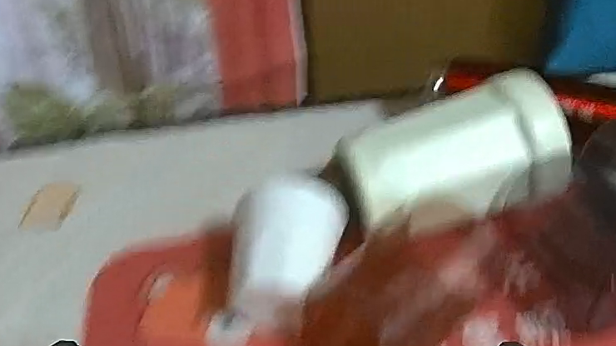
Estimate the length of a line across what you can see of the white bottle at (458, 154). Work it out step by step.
Real span: about 7.2 cm
Opposite edges: (437, 101), (481, 214)
Span in pixels = sqrt((481 - 437)^2 + (214 - 101)^2) = 121 px
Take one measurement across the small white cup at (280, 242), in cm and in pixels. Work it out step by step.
Real span: about 8.4 cm
Opposite edges: (251, 321), (306, 176)
Span in pixels = sqrt((306 - 251)^2 + (321 - 176)^2) = 155 px
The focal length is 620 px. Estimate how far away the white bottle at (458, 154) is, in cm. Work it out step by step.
Distance = focal length * real span / span in pixels = 620 * 7.2 / 121 = 36.9 cm
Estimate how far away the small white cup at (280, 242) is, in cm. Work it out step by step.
Distance = focal length * real span / span in pixels = 620 * 8.4 / 155 = 33.6 cm
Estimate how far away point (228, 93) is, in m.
0.722
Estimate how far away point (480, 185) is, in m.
0.348
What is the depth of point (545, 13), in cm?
52.3
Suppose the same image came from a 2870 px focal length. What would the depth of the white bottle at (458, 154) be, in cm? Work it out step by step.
Distance = focal length * real span / span in pixels = 2870 * 7.2 / 121 = 170.8 cm
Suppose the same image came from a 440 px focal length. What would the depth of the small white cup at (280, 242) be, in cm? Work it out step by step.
Distance = focal length * real span / span in pixels = 440 * 8.4 / 155 = 23.8 cm
